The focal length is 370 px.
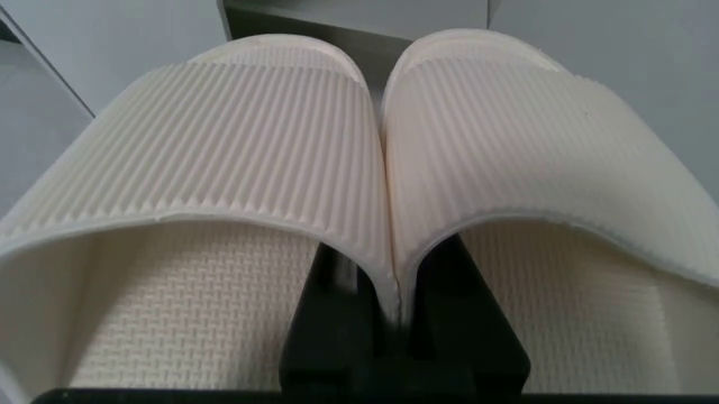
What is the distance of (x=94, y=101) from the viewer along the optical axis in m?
0.489

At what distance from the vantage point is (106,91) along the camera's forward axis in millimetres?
465
